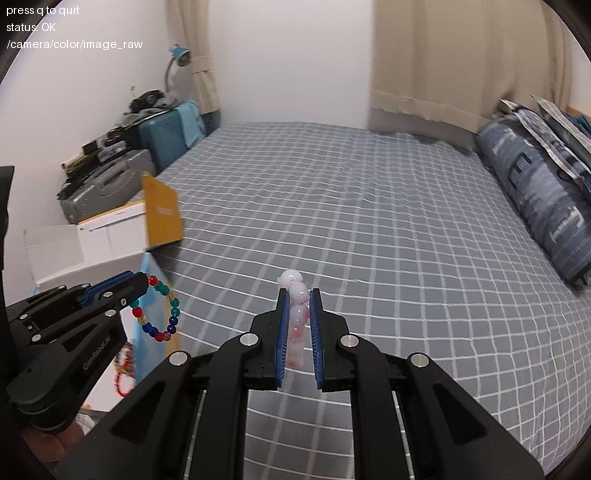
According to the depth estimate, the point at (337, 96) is 954mm from the camera.
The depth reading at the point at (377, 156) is 855mm.
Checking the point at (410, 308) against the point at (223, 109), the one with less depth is the point at (410, 308).
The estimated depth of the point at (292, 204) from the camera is 616mm.
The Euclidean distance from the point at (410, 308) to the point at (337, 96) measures 1023mm.
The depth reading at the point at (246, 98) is 1048mm.
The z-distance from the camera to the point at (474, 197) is 657mm.
